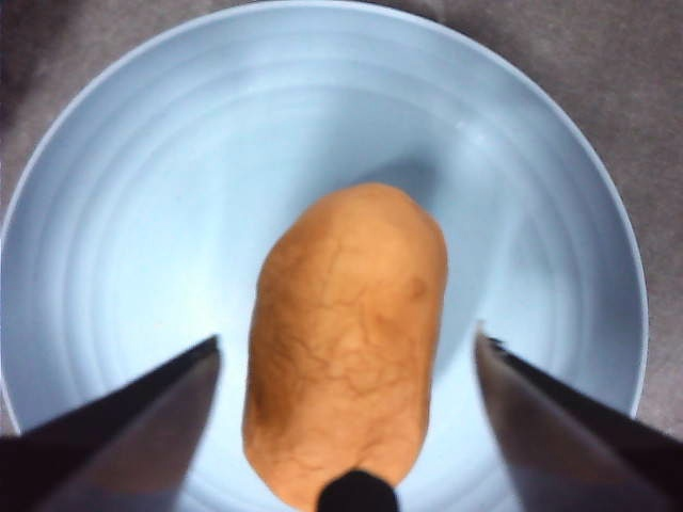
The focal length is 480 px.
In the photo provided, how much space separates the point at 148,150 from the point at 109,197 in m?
0.02

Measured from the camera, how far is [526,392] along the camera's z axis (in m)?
0.10

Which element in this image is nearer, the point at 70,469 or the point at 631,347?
the point at 70,469

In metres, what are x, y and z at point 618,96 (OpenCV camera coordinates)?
(0.090, -0.053, 0.163)

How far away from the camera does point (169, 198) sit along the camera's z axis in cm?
16.2

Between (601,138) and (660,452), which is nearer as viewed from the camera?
(660,452)

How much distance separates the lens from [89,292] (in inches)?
6.35

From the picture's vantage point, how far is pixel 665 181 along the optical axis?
166 mm

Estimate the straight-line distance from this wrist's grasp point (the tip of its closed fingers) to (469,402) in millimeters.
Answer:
65

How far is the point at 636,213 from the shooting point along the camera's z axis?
168 mm

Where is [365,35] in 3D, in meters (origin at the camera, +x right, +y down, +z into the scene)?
(0.004, -0.064, 0.140)

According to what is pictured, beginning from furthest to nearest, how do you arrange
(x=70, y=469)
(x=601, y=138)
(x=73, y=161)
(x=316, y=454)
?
1. (x=601, y=138)
2. (x=73, y=161)
3. (x=316, y=454)
4. (x=70, y=469)

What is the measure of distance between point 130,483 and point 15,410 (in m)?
0.09

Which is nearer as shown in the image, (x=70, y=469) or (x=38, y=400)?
(x=70, y=469)

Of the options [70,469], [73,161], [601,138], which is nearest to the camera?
[70,469]

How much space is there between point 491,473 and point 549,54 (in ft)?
0.48

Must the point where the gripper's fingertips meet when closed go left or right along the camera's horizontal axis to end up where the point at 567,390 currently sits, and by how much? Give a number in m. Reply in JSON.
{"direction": "right", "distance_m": 0.045}

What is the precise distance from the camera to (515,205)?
0.16 m

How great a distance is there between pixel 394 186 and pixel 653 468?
11.2 cm

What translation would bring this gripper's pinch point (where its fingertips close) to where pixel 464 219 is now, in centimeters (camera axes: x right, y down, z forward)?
(4.0, -3.8, 3.2)

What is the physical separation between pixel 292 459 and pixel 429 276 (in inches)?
2.20

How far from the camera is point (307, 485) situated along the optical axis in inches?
4.65

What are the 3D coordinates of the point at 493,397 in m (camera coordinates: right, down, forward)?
(0.035, 0.035, 0.119)

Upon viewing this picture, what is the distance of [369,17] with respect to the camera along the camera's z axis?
136mm

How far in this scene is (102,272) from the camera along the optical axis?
16.2 centimetres

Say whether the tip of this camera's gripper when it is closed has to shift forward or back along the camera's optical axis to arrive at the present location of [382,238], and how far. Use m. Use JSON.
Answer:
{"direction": "back", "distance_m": 0.018}

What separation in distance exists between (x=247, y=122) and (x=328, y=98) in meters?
0.03
